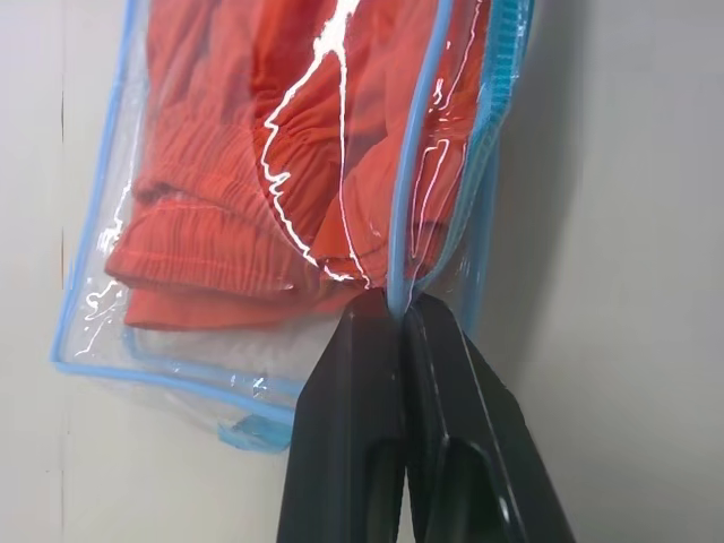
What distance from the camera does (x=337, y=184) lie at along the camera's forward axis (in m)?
0.109

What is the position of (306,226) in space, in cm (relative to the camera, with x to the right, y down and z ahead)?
(-1.4, -1.2, 11.1)

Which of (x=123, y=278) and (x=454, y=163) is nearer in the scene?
(x=454, y=163)

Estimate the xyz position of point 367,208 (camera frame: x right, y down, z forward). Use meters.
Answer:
(0.001, -0.014, 0.098)

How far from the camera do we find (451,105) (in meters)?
0.091

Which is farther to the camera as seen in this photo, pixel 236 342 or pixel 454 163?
pixel 236 342

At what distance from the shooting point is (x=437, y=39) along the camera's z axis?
0.092 metres

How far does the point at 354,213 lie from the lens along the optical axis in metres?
0.100

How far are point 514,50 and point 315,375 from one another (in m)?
0.076

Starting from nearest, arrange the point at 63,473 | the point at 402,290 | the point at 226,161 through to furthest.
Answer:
the point at 402,290 → the point at 226,161 → the point at 63,473

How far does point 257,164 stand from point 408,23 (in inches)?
2.05

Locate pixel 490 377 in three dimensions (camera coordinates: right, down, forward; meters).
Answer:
(0.019, 0.016, 0.068)

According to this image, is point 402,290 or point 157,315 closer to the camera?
point 402,290

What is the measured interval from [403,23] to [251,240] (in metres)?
0.066

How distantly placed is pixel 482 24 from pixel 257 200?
0.068 metres

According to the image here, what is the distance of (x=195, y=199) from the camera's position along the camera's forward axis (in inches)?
5.17

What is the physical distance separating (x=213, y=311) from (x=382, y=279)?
0.064m

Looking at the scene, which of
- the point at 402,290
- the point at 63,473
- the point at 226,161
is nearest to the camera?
the point at 402,290

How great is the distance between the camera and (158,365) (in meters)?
0.154

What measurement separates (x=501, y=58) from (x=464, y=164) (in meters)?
0.024

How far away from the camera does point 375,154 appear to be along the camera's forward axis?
0.331ft

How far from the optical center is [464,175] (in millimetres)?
88

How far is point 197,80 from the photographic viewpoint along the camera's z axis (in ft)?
0.461
